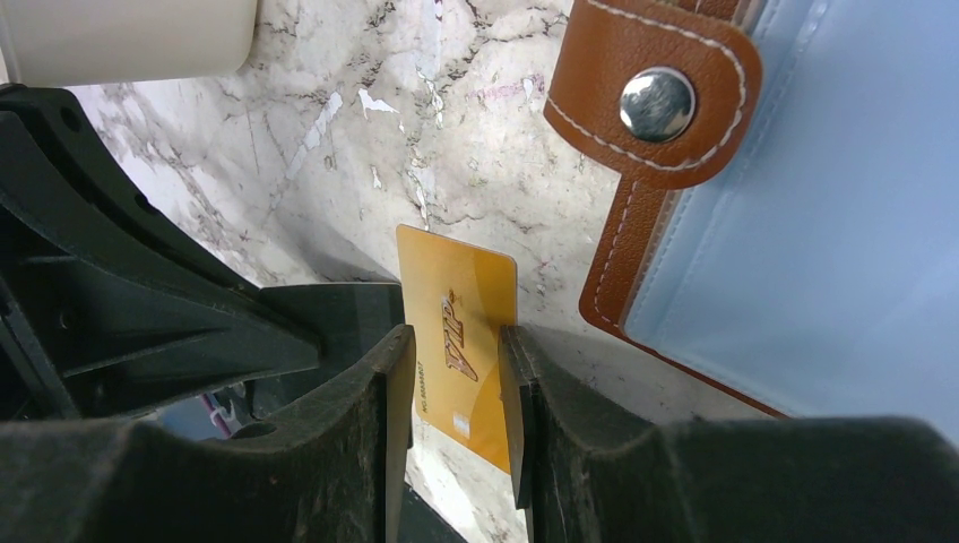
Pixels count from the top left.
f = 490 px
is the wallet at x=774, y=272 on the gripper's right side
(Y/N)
Y
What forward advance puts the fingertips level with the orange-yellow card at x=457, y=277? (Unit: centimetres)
2.1 centimetres along the approach axis.
